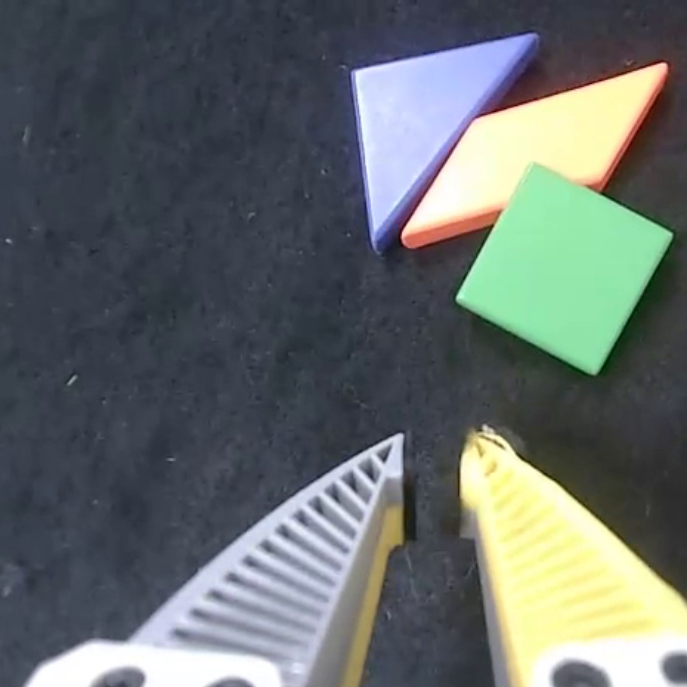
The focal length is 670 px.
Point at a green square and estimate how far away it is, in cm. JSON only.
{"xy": [563, 269], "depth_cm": 14.4}
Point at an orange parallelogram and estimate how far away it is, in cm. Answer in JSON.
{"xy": [575, 132], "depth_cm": 15.5}
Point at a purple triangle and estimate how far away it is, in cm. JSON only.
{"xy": [418, 102], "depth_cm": 16.0}
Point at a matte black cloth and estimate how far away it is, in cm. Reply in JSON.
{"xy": [201, 333], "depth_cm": 16.4}
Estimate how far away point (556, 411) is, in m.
0.151
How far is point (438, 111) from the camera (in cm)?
15.9
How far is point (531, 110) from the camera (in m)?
0.157
